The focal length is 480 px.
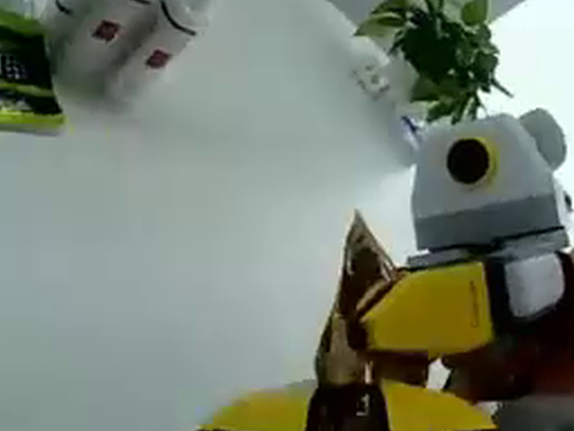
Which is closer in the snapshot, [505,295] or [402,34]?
[505,295]

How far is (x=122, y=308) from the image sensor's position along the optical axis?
0.782 feet

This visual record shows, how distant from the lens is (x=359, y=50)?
4.469 ft

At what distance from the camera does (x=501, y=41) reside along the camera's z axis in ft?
7.39

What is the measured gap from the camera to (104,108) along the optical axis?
0.31m

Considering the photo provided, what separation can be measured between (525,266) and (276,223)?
0.28 meters

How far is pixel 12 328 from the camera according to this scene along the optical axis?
0.18 m

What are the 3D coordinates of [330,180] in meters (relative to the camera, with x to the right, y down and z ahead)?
(0.054, -0.042, 0.581)

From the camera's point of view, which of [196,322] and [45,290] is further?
[196,322]

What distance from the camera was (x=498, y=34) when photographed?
2.26 metres

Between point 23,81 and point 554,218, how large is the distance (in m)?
0.30

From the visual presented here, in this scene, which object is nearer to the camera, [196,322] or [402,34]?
[196,322]

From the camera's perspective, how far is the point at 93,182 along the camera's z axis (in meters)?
0.27

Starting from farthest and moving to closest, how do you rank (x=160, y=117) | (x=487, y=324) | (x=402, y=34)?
(x=402, y=34) > (x=160, y=117) > (x=487, y=324)

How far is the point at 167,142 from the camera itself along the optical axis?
0.35 metres

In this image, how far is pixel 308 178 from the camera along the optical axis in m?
0.53

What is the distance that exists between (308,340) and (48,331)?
8.21 inches

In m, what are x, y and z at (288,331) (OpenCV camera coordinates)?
(0.000, 0.085, 0.345)

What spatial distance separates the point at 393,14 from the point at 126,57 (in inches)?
38.14

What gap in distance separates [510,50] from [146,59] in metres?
2.45

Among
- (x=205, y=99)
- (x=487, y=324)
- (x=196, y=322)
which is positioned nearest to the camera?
(x=487, y=324)

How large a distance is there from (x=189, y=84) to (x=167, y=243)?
19.1cm

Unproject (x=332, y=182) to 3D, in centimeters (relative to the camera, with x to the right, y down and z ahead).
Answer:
(5.7, -4.0, 58.3)
